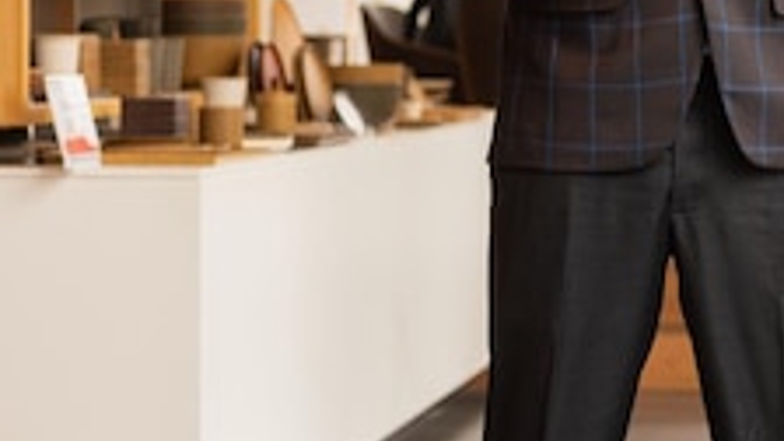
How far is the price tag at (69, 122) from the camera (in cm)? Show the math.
Endpoints: (61, 73), (85, 171)
Real size ≈ 14.9 cm
Size in pixels = √((85 − 61)² + (171 − 73)²) = 101 px
Focal length ≈ 2820 px
Depth = focal length × real size / size in pixels = 2820 × 14.9 / 101 = 416.0 cm
